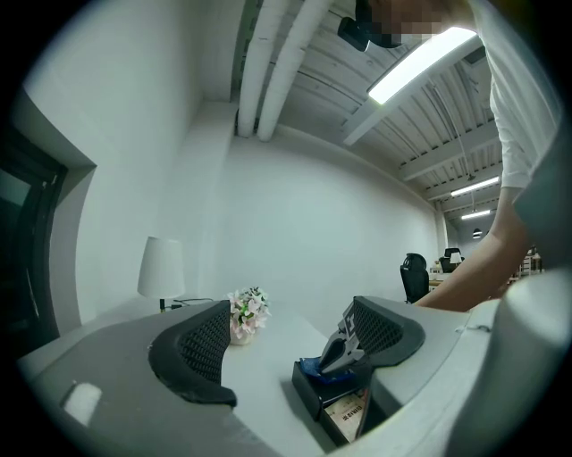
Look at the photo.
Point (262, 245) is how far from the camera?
46.9 in.
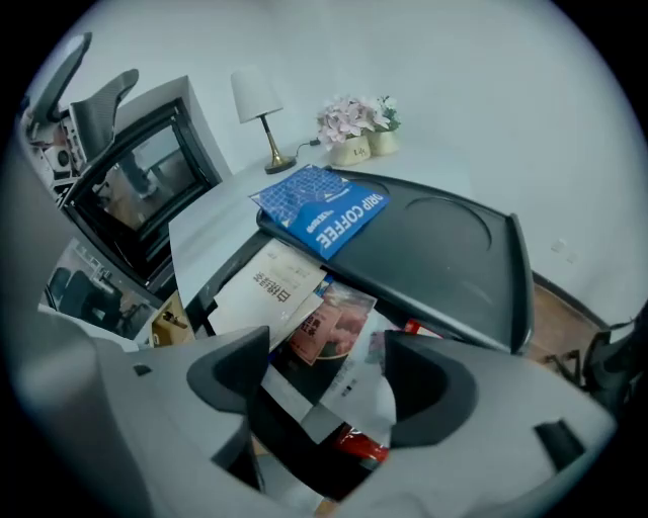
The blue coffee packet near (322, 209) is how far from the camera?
5.0 in.
